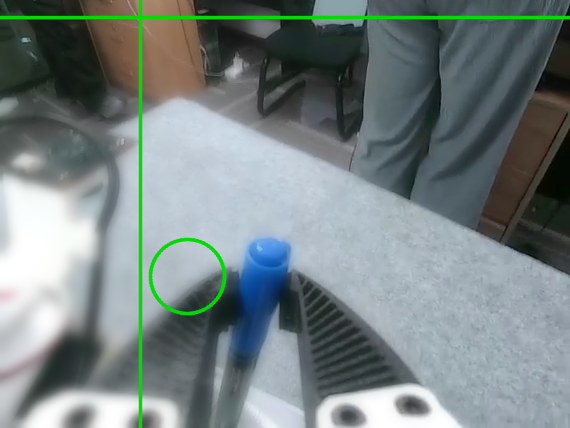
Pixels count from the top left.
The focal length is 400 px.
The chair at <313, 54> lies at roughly 1.44 m from the camera.
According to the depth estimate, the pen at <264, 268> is 0.12 m from the camera.
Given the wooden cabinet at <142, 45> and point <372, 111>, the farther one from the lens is the wooden cabinet at <142, 45>.
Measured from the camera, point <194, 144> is 0.60 m away.
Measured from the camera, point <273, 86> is 1.90 m away.
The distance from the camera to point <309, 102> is 1.83 m.
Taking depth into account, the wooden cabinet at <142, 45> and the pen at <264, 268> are 1.83 m apart.
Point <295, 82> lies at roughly 1.96 m from the camera.
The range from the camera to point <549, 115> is 0.85 m.
